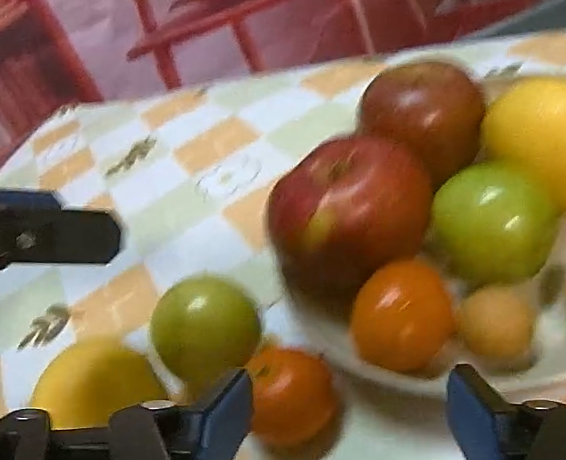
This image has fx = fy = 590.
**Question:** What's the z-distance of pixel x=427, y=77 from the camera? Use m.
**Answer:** Its depth is about 0.260 m.

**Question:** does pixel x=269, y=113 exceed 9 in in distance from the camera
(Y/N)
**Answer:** Y.

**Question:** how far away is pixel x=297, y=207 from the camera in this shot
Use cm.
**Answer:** 22.3 cm from the camera.

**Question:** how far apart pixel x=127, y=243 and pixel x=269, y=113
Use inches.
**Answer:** Around 5.5 in, point to point.

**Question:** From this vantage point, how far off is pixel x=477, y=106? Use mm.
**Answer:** Maybe 253 mm.

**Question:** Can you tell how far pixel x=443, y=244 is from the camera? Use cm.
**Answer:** I'd estimate 21.5 cm.

